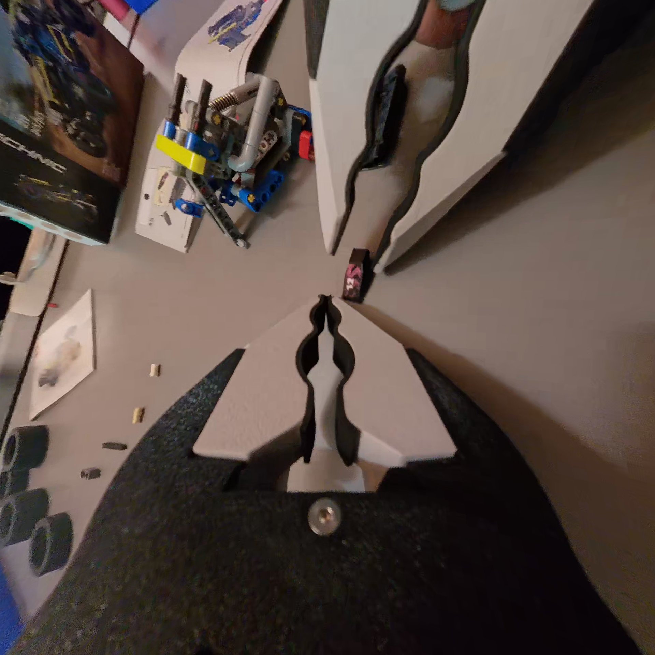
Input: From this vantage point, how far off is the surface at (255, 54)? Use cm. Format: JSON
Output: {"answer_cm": 24.3}
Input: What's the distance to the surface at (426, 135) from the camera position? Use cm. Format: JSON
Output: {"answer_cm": 14.7}
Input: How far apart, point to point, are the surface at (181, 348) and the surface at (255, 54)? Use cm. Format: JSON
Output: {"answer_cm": 26.4}
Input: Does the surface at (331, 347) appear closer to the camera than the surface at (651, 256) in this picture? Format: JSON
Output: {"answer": false}
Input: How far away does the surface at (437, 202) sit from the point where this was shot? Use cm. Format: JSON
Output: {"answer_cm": 10.4}
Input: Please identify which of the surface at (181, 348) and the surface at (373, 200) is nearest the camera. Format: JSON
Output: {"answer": "surface at (373, 200)"}
